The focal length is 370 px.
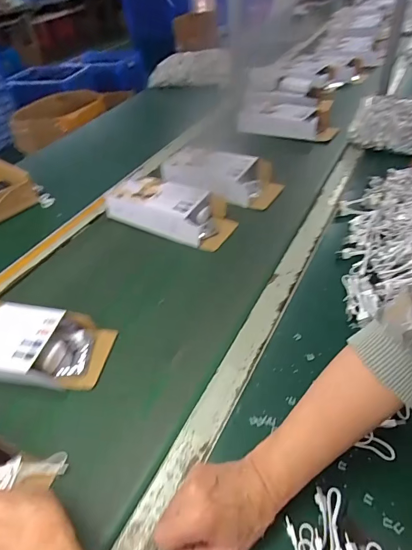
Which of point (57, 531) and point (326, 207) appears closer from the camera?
point (57, 531)

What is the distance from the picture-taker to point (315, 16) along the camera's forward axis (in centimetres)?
229.0

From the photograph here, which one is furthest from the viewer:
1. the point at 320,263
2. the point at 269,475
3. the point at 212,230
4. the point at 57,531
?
the point at 212,230

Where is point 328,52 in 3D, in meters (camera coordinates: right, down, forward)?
(0.441, -0.796, 1.333)

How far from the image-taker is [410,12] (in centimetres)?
158.6

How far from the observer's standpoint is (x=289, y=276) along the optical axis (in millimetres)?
590

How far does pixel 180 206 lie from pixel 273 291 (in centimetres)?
24.6

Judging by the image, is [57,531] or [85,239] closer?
[57,531]

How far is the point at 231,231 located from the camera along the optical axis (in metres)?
0.695

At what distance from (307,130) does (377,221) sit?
420 mm

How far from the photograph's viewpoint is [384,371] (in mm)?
312

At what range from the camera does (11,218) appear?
0.810m

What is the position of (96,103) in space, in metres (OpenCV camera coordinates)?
(-0.653, -1.024, 2.211)

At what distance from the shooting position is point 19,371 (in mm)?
457

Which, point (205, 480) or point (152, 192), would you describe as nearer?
point (205, 480)

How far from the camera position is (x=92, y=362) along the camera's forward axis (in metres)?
0.507

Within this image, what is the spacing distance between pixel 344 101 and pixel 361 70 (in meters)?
0.141

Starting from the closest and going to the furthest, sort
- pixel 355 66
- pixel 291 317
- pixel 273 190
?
pixel 291 317 → pixel 273 190 → pixel 355 66

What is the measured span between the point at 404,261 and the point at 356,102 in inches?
36.62

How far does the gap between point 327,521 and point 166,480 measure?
0.535 feet

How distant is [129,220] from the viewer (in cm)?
71.7

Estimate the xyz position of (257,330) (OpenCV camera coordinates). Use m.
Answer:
(0.072, 0.078, 0.520)

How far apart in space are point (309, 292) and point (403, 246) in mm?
148
